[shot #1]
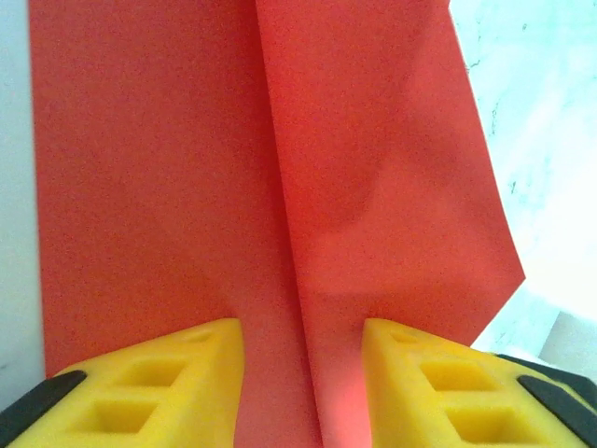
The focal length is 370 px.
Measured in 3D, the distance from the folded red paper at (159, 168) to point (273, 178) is 1.0 inches.
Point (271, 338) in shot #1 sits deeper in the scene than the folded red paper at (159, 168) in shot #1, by 1.1 inches.
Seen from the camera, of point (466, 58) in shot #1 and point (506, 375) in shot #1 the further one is point (466, 58) in shot #1.
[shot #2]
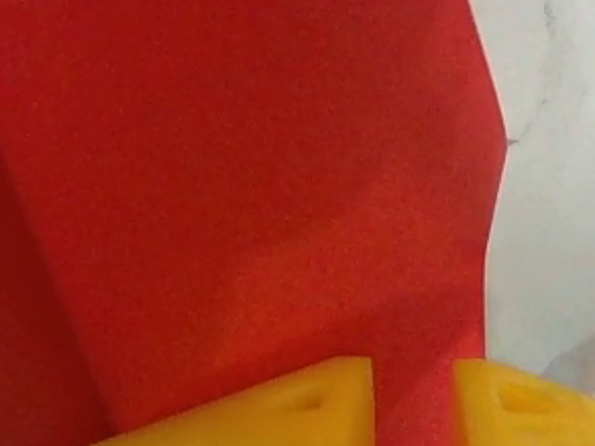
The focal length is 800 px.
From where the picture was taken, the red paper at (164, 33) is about 2.5 inches away.
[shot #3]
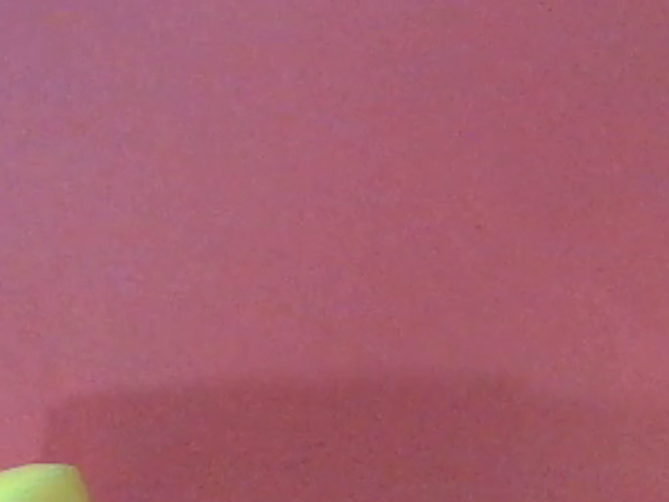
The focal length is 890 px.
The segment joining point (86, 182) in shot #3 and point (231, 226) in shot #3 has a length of 0.6 inches.
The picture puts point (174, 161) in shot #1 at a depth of 2.6 inches.
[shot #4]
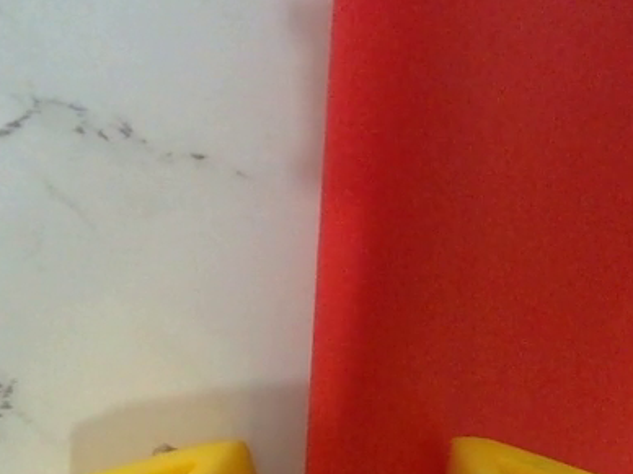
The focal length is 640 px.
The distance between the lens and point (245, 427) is 3.5 inches.
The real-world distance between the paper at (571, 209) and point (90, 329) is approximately 2.8 inches.
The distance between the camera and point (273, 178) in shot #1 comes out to 3.3 inches.
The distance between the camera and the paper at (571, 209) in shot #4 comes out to 3.7 inches.
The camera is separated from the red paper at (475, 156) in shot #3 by 3.6 inches.
